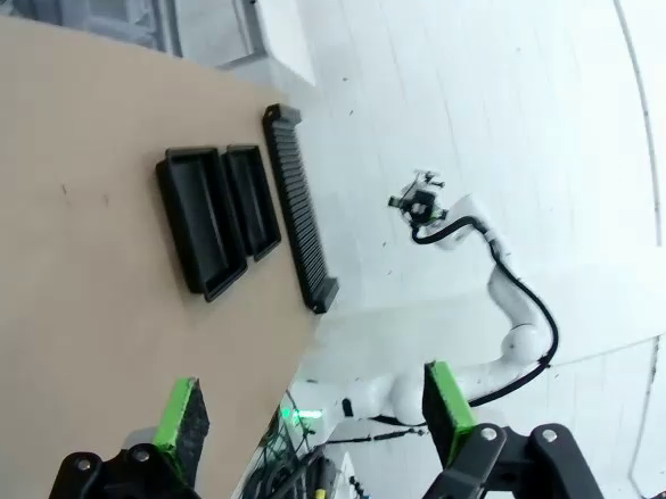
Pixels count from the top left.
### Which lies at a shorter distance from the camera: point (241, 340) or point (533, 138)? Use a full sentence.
Looking at point (241, 340) and point (533, 138), the camera sits closer to point (241, 340).

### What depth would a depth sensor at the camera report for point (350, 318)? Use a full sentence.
The estimated depth of point (350, 318) from the camera is 2.16 m.

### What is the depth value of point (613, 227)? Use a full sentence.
Point (613, 227) is at a depth of 1.87 m.

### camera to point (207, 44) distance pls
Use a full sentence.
The range from the camera to point (207, 44) is 2.01 m.

